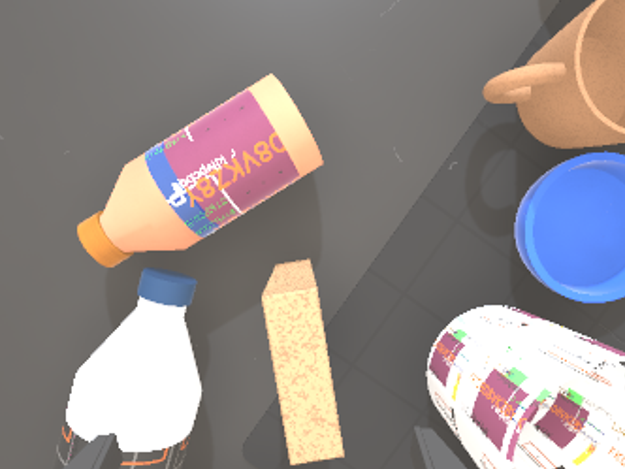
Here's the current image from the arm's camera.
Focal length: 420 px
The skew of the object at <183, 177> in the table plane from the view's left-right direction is 31 deg.
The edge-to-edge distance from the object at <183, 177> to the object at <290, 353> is 37 mm.
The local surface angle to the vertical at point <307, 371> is 90 deg.
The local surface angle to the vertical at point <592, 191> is 90 deg.
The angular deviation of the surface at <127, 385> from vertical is 63 deg.
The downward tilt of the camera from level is 87 deg.
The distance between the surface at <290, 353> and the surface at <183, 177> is 107 mm.
